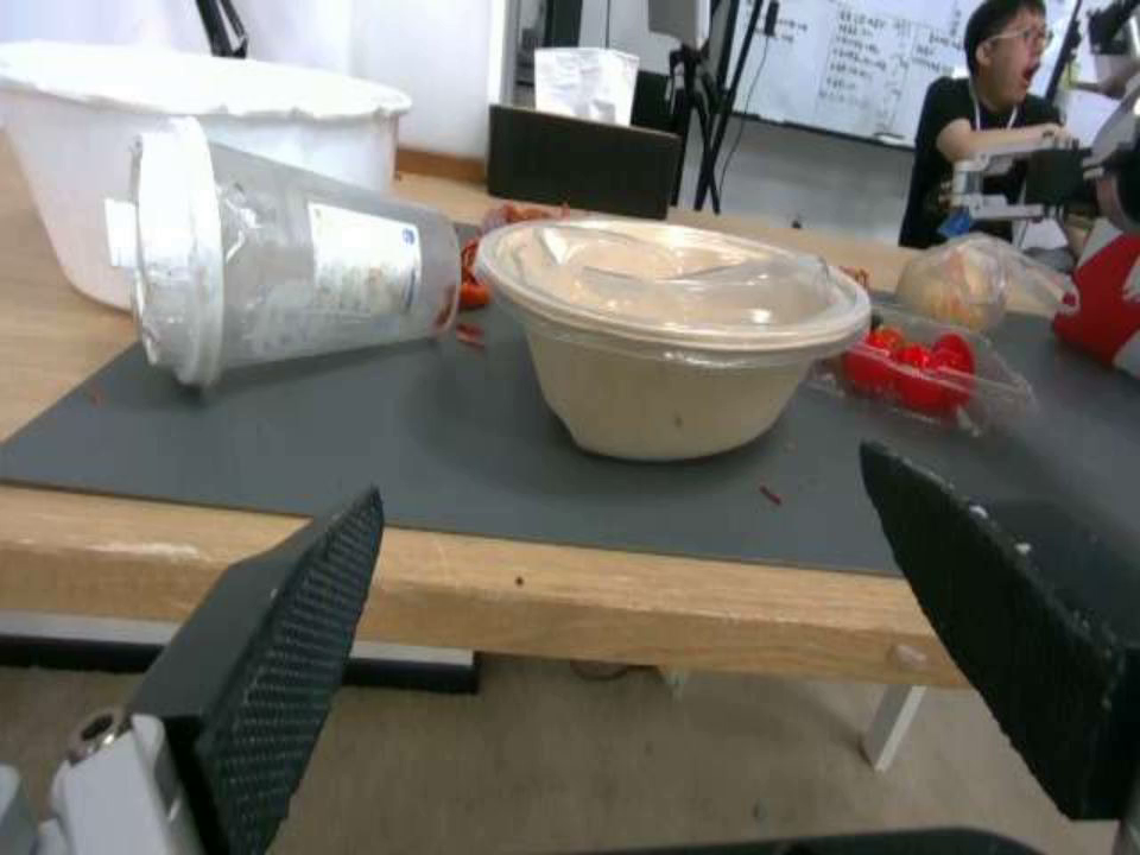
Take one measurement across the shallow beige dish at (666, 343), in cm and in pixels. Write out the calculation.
True size ≈ 13.2 cm
Endpoints: (654, 460), (679, 227)
Apparent size = √((679 − 654)² + (460 − 227)²) = 234 px
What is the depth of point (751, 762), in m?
1.12
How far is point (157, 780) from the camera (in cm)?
6.2
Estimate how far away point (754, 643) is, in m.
0.23
